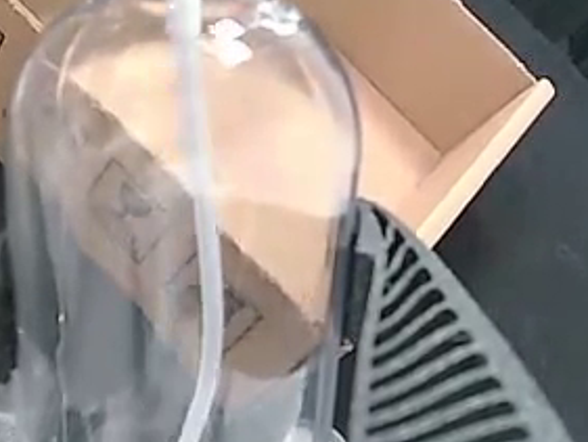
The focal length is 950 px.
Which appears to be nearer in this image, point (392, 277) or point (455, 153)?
point (392, 277)

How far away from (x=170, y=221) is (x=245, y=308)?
0.57 inches

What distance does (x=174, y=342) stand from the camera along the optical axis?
0.114 metres

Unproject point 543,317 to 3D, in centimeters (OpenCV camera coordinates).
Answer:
(8.3, 3.2, 32.9)

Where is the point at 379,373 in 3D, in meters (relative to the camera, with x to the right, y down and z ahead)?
(0.009, 0.016, 0.103)

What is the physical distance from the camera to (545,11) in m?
0.607

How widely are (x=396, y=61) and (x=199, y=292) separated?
24.5 cm

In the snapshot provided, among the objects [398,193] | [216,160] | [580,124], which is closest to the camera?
[216,160]

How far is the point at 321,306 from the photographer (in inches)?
4.63

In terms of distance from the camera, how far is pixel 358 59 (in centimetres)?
34.8

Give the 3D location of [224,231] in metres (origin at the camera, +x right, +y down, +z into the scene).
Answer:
(-0.008, 0.001, 0.108)

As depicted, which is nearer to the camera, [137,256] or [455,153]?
[137,256]

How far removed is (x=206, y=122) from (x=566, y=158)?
0.307 metres

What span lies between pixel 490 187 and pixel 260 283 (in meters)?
0.254

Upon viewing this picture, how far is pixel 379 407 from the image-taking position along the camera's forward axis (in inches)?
3.89

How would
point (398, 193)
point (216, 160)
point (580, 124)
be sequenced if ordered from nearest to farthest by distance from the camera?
point (216, 160) < point (398, 193) < point (580, 124)

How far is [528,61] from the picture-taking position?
41.4 centimetres

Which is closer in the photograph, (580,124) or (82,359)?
(82,359)

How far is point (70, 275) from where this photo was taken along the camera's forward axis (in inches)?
4.40

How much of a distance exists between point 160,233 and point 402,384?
0.102 feet

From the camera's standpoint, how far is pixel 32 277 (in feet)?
0.375

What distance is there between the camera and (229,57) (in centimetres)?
10.6

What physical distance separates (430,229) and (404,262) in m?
0.130
